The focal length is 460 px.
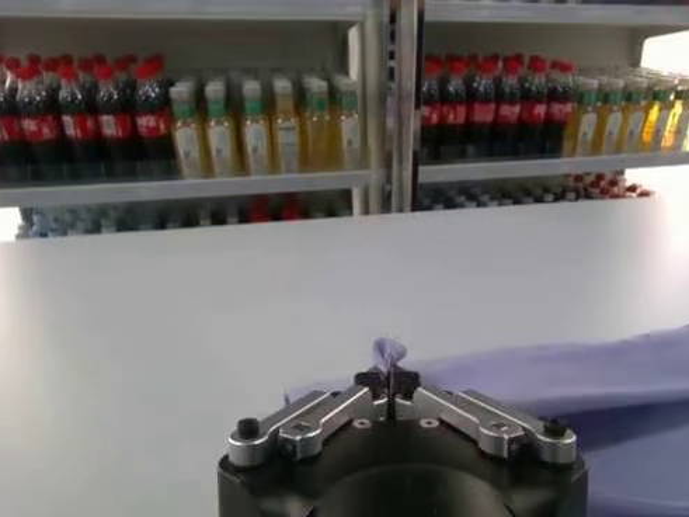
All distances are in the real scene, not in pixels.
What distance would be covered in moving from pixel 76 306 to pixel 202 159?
693 millimetres

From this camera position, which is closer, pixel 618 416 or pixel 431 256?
pixel 618 416

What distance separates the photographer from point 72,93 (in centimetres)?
93.5

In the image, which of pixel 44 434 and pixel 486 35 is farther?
pixel 486 35

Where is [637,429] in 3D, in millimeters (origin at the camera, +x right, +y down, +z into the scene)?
(163, 94, 248)

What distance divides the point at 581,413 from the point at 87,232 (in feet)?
3.735

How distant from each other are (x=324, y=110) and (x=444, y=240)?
2.102ft

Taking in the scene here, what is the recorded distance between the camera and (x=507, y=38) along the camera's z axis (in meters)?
1.381

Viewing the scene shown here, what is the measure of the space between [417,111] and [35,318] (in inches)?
31.03

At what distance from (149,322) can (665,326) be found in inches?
15.74

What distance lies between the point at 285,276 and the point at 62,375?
190mm

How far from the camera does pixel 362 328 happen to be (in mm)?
351

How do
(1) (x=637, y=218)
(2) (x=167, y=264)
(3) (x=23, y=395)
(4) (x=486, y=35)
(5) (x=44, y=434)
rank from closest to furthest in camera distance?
1. (5) (x=44, y=434)
2. (3) (x=23, y=395)
3. (2) (x=167, y=264)
4. (1) (x=637, y=218)
5. (4) (x=486, y=35)

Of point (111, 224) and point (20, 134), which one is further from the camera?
point (111, 224)

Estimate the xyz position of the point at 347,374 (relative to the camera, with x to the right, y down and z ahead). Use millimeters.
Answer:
(2, 76, 303)

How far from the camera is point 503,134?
1138mm

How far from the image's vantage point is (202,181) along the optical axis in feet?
3.328

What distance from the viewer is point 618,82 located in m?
1.150

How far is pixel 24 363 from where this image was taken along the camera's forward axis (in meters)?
0.318

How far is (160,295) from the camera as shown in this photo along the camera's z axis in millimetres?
400

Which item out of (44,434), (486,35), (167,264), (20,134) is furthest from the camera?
(486,35)

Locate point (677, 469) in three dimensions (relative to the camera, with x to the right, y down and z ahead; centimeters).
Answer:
(17.1, 10.8, 22.9)

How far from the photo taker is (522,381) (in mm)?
275
